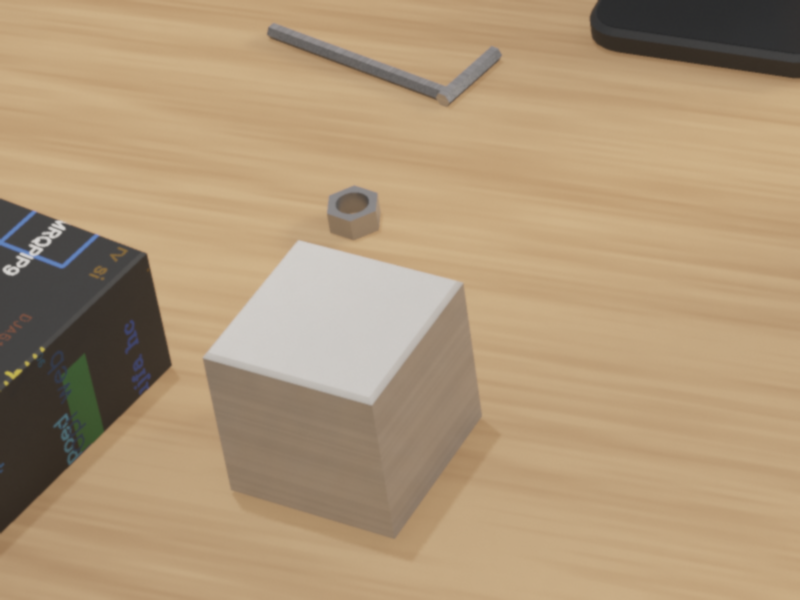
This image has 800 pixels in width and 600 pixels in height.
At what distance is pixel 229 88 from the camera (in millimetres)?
874

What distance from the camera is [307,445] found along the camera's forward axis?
72.5 centimetres

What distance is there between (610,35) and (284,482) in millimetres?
188

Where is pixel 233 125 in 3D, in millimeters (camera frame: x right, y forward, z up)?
(-45, 861, 48)

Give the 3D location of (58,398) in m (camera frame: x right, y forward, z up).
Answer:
(-0.081, 0.752, -0.023)

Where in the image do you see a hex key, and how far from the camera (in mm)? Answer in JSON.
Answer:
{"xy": [386, 70], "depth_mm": 865}

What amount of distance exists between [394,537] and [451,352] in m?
0.045

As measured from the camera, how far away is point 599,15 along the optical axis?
0.865 meters

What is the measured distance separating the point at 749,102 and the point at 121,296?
187 millimetres

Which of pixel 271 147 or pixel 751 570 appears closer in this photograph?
pixel 751 570

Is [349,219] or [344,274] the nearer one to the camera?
[344,274]

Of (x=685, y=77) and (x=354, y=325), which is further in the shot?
(x=685, y=77)

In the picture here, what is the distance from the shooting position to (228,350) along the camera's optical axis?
0.722 metres

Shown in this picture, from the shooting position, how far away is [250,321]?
72.9 centimetres

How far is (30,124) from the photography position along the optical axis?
87.3cm

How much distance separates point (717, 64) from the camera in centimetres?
85.2

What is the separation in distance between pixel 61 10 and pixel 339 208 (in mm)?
136

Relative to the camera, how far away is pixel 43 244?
77.0cm
